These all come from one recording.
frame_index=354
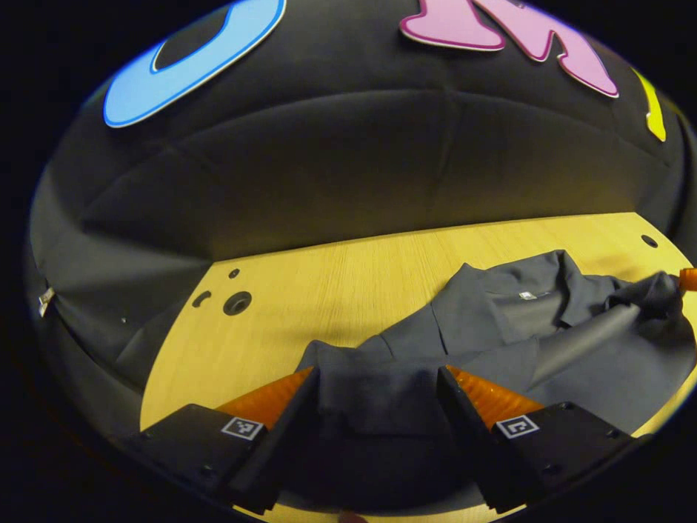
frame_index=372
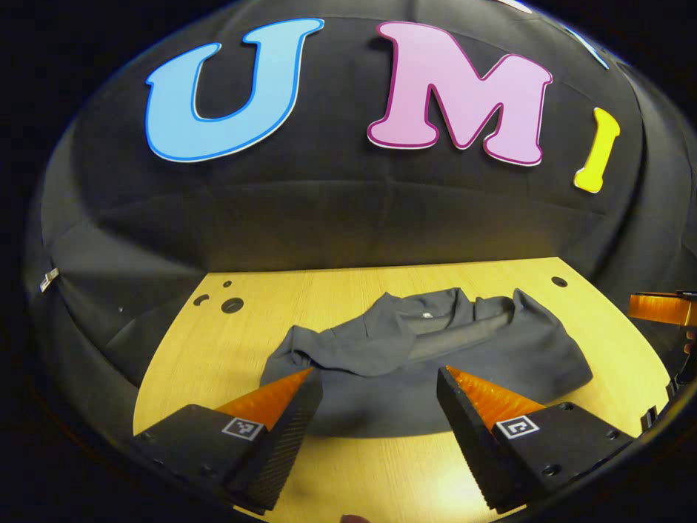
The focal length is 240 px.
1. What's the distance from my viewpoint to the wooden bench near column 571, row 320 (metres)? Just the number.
0.341
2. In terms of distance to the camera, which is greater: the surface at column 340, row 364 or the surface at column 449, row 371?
surface at column 340, row 364
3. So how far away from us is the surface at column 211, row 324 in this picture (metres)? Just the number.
0.423
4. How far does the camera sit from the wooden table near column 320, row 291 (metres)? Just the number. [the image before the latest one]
0.322
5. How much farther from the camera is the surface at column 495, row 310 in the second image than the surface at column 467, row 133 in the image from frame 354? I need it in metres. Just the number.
0.183
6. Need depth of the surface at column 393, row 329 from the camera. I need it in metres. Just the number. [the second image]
0.388
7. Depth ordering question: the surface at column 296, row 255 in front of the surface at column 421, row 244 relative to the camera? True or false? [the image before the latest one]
False
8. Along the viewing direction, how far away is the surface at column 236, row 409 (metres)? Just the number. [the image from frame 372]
0.081
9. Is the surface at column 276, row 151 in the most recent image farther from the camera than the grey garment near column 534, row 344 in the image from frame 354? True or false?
True
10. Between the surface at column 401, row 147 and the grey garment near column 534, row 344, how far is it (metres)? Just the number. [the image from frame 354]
0.282
